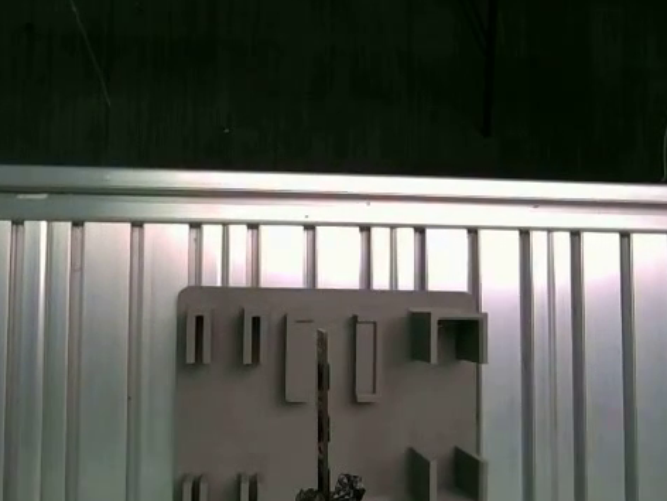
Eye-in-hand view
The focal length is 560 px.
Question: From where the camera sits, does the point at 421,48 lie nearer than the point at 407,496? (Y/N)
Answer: N

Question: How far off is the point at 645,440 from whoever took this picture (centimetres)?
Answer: 41.8 centimeters

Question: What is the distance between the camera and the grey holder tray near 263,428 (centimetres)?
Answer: 36.7 centimeters

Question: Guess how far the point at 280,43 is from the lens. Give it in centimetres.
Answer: 123.2 centimeters

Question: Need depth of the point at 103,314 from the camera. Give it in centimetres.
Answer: 36.3 centimeters

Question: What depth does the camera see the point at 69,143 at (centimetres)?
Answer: 113.1 centimeters

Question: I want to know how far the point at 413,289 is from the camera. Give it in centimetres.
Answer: 40.0 centimeters

